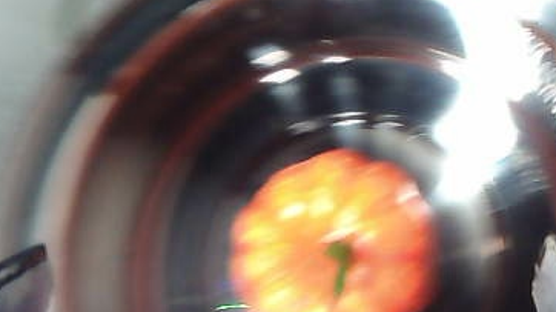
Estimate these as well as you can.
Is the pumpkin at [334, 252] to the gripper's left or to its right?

right

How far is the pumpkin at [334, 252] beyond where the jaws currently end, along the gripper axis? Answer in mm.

about 99 mm

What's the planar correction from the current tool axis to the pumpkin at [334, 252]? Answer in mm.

right: 14 mm, down: 58 mm

